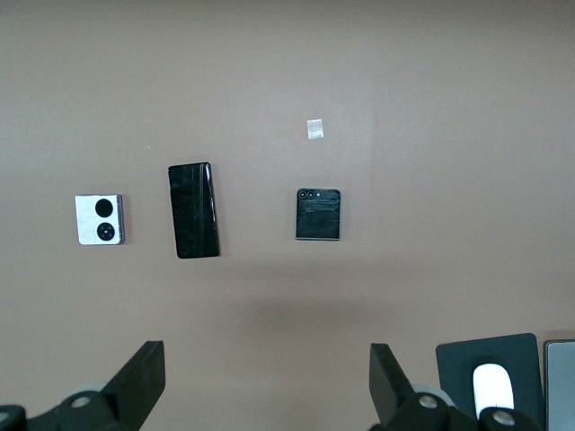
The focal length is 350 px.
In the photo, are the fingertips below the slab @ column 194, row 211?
Yep.
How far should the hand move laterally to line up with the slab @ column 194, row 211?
Left 14.9 cm.
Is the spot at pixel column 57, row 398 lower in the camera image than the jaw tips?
Yep.
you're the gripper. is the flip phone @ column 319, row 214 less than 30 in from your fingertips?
Yep.
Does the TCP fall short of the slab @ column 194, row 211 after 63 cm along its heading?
Nope.
